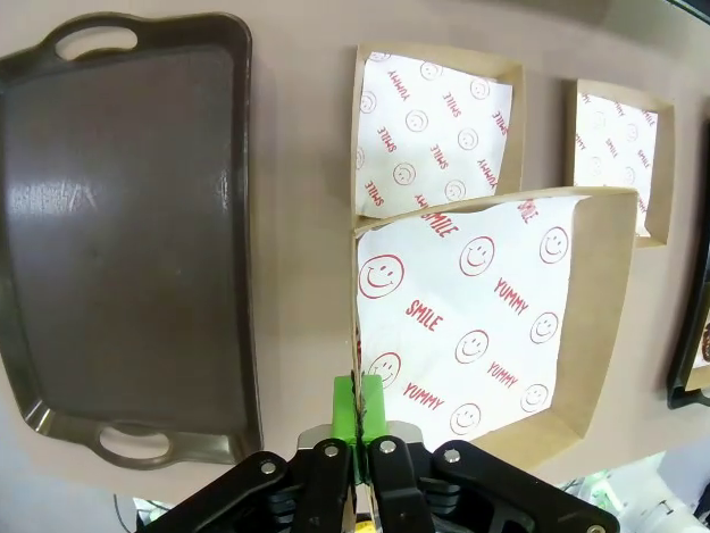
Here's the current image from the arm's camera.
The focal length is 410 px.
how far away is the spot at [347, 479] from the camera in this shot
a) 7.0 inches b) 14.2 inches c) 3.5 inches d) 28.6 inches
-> c)
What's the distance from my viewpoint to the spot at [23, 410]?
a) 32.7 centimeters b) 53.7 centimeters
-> a)
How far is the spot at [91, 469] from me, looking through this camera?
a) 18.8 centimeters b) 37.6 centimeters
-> b)
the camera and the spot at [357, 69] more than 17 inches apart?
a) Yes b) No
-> b)
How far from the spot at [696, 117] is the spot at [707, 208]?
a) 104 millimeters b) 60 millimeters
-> a)
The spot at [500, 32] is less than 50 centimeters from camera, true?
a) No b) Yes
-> b)
